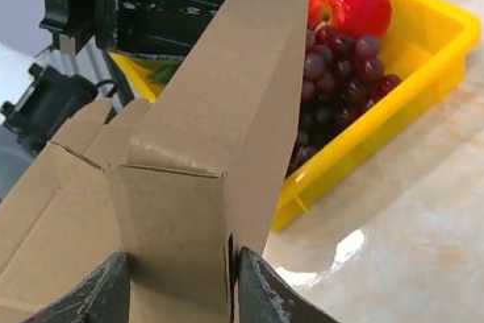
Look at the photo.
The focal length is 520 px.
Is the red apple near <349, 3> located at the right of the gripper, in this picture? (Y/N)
Y
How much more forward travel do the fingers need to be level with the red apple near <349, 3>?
The red apple near <349, 3> lies ahead of the gripper tips, along the gripper axis, by 13.0 inches.
